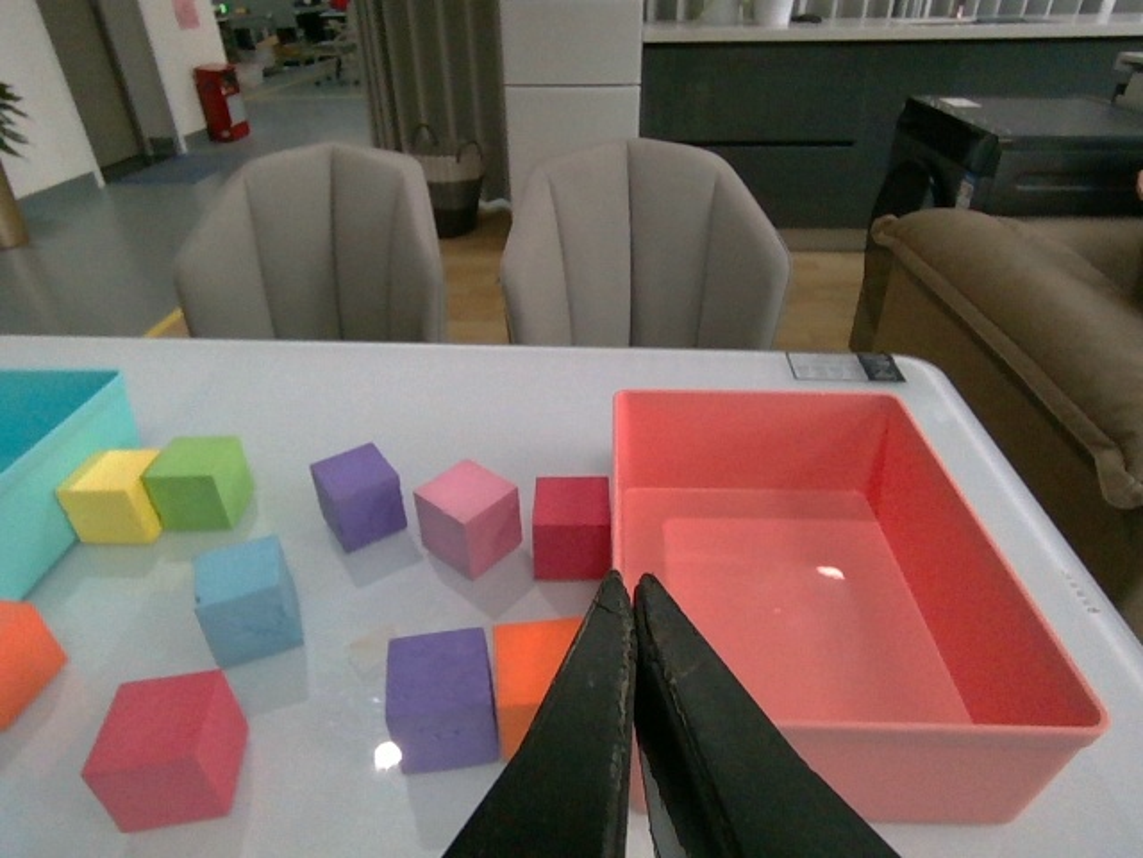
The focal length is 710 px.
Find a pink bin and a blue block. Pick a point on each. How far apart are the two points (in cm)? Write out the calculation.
Pink bin: pixel (799, 519), depth ≈ 62.9 cm
Blue block: pixel (247, 612), depth ≈ 48.3 cm
Difference across the image ≈ 42.5 cm
Depth difference = 62.9 - 48.3 = 14.6 cm
Total distance = √(difference across the image² + depth difference²) = √(42.5² + 14.6²) = 44.9 cm
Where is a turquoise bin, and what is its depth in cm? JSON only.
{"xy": [61, 428], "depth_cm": 57.6}
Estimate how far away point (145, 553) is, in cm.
60.4
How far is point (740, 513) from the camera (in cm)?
63.4
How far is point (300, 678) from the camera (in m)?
0.50
